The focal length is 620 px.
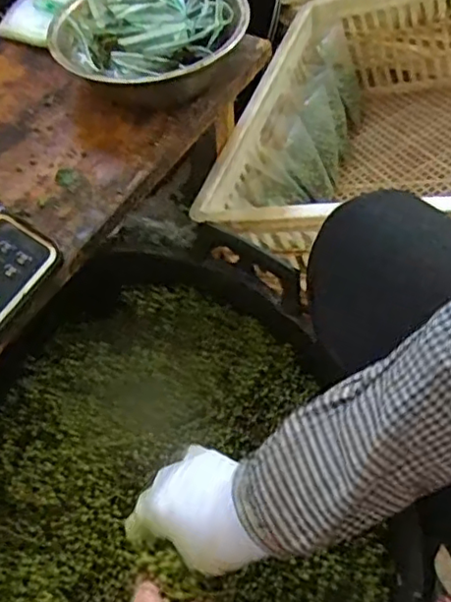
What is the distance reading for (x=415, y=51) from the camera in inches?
35.88

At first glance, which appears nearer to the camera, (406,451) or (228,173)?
(406,451)

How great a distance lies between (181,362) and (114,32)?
0.325 m

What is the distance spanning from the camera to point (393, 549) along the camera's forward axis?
0.535 metres

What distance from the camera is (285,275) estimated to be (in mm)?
576

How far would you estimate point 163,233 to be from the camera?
0.982m

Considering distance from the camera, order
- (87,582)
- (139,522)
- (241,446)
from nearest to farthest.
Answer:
1. (139,522)
2. (87,582)
3. (241,446)

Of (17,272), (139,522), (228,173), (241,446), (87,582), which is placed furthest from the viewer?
(228,173)

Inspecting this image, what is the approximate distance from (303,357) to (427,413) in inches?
11.61

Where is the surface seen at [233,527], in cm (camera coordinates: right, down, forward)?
(0.5, 14.2, 38.8)

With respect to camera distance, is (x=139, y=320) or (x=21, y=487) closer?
(x=21, y=487)

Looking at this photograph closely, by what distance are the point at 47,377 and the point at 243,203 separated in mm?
288

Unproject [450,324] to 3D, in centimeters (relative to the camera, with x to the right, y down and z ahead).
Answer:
(11.7, 1.2, 32.8)

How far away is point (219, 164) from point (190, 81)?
158 millimetres

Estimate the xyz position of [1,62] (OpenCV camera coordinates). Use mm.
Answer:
(-251, -266, 699)

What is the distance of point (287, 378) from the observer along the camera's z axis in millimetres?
620

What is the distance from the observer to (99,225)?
530mm

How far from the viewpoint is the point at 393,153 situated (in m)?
0.874

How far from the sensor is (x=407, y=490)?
36.0 centimetres

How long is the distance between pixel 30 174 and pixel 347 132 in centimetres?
47.6

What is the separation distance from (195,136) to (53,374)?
0.934 feet

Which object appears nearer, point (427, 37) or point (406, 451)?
point (406, 451)

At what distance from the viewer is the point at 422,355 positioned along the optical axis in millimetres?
334
